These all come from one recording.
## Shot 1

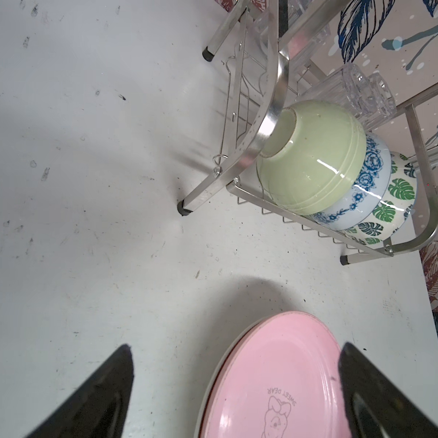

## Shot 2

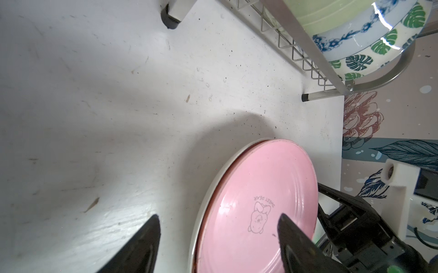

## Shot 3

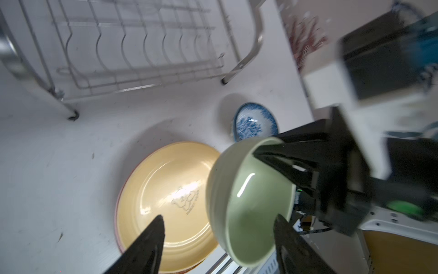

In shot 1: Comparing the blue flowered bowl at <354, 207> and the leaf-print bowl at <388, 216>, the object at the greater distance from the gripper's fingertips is the leaf-print bowl.
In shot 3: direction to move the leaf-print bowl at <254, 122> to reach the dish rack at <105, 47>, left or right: left
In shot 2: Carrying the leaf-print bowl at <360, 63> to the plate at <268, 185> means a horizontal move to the left in the frame.
